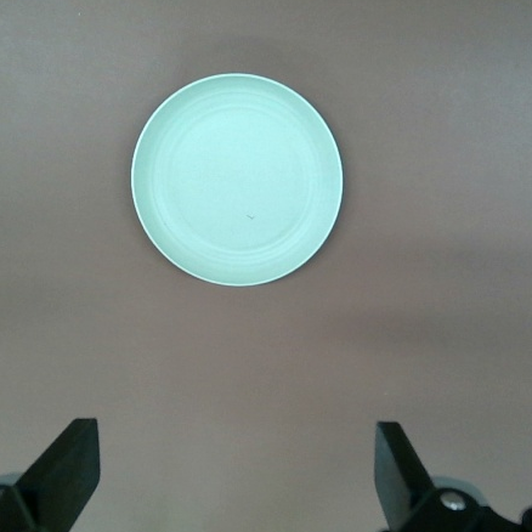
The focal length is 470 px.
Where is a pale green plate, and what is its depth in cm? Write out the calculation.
Position in the image: (238, 168)
Endpoints: (131, 179), (341, 179)
Size in the image = 341 - 131 = 210 px
True size ≈ 22.8 cm
Distance = focal length * true size / size in the image = 470 * 22.8 / 210 = 51.0 cm
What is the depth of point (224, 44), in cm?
49.3
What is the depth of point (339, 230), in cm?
53.8
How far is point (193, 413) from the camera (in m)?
0.588
